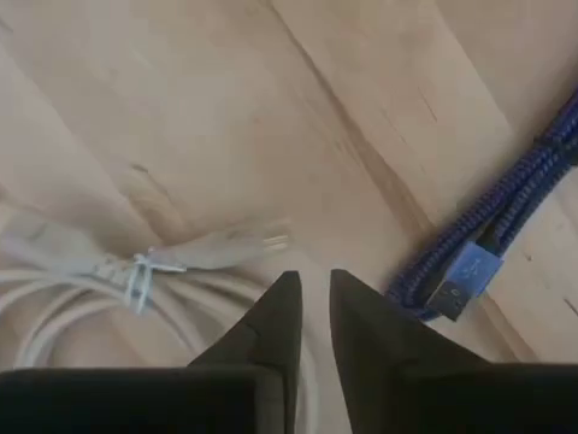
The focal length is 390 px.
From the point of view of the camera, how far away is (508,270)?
164mm

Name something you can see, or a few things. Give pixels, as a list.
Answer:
- blue cable (524, 192)

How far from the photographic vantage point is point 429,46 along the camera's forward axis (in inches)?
5.70

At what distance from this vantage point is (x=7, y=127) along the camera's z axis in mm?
158

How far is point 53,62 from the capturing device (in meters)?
0.151

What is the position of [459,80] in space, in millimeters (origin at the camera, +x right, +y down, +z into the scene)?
(64, -51, 147)

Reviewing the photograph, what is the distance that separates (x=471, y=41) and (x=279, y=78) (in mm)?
71

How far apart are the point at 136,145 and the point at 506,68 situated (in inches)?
5.71

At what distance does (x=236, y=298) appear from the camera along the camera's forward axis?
0.164 meters

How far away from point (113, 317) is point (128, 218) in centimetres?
4.8

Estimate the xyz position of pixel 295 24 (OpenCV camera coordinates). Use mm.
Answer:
(2, -71, 144)

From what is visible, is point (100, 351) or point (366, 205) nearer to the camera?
point (366, 205)

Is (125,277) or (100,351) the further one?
(100,351)

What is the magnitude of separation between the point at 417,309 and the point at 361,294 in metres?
0.078

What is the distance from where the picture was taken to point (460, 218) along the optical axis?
0.502 feet

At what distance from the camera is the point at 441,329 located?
0.170 metres

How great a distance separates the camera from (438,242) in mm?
155

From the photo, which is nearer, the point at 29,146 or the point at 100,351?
the point at 29,146
